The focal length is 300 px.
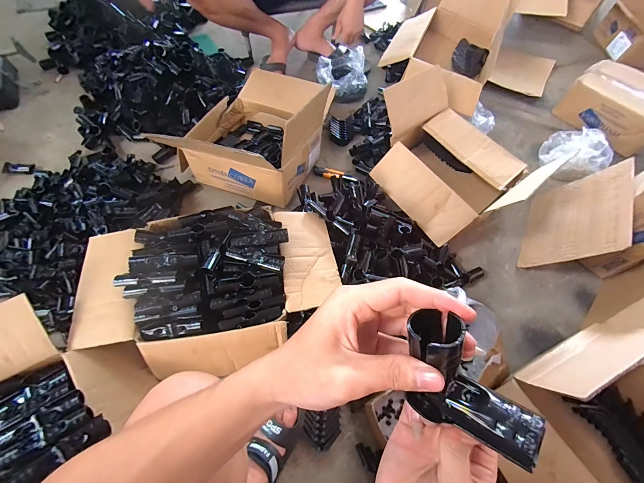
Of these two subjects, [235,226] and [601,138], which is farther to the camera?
[601,138]

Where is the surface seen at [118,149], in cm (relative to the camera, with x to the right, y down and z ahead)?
(-69.1, -31.1, 100.9)

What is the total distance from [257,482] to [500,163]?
3.323ft

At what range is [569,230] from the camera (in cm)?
84.7

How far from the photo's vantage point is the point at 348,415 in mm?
673

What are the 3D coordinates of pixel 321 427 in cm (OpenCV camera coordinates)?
(-0.1, 40.0, 64.0)

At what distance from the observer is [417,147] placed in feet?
3.50

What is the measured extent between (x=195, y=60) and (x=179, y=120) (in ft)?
0.73

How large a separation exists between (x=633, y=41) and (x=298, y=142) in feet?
5.85

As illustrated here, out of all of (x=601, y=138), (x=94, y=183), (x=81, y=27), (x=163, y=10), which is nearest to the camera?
(x=94, y=183)

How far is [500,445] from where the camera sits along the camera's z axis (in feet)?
0.58

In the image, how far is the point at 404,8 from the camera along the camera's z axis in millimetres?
1597

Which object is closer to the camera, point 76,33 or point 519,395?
point 519,395

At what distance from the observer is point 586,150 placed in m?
1.01

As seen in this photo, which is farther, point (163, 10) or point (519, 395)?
point (163, 10)

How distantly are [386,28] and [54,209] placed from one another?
1.49 m

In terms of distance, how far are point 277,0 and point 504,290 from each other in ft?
4.34

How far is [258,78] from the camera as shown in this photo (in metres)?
1.01

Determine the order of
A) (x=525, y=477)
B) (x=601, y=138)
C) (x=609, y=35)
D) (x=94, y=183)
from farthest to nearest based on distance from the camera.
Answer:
(x=609, y=35)
(x=601, y=138)
(x=94, y=183)
(x=525, y=477)

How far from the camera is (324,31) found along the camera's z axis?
126.2 centimetres

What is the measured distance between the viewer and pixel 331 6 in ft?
3.92

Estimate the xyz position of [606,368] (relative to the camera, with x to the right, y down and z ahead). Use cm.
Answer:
(50.8, 22.6, 53.1)

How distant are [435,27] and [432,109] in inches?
21.11
